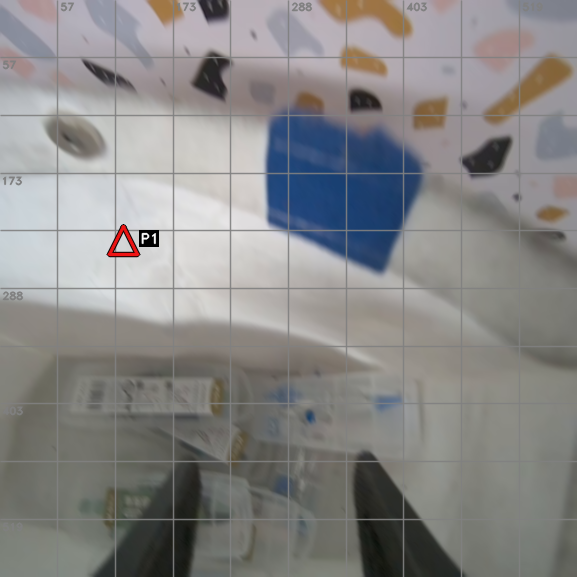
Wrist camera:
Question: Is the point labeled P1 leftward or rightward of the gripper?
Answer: Left.

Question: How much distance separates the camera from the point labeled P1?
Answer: 14 centimeters.

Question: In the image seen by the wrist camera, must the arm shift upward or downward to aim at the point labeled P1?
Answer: Up.

